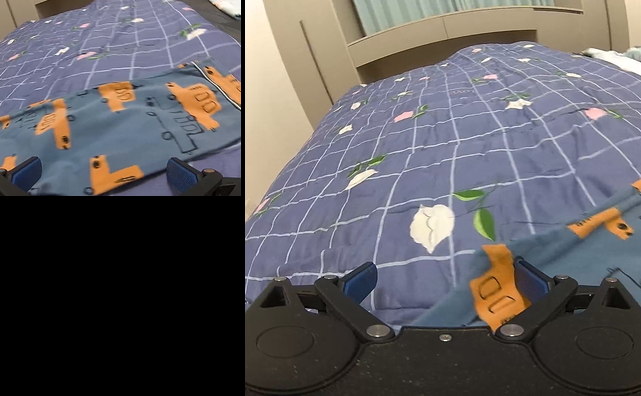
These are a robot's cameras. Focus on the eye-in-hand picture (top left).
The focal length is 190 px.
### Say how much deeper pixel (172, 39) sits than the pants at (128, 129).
19.6 centimeters

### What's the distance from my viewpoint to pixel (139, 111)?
22.3 centimeters

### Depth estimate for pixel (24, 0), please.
155.9 centimeters

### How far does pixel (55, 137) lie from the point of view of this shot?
20.3 centimeters

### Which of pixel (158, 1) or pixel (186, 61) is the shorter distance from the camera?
pixel (186, 61)

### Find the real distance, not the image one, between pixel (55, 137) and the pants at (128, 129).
7.9 centimeters

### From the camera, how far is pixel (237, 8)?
66.9 centimeters

